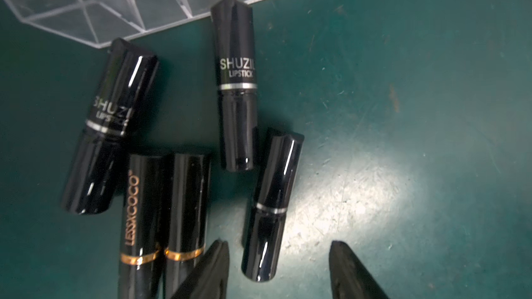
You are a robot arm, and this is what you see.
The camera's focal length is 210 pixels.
- Measure longest side of the slimmest black lipstick. Use cm. No need to be exact.
- 7 cm or so.
- 3 cm of clearance, enough for the slimmest black lipstick?
- Yes.
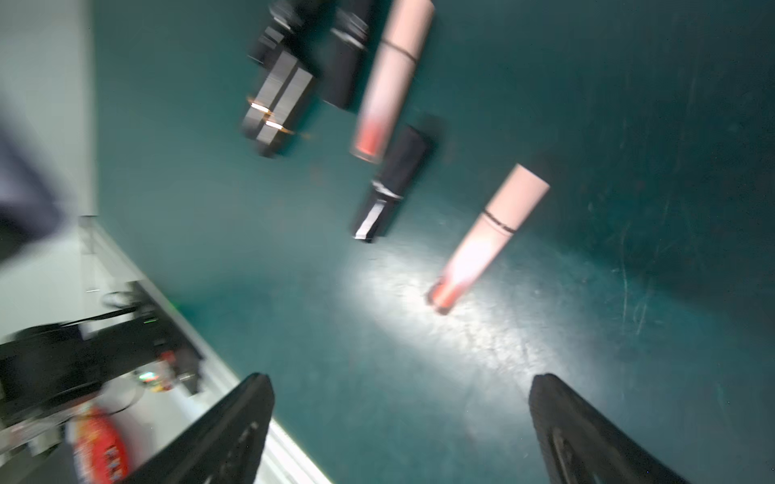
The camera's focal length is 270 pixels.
- Measure longest side of the peach-pink lipstick. Use cm. No need to be exact.
- 10 cm or so.
- 4.8 cm of clearance, enough for the peach-pink lipstick?
- Yes.
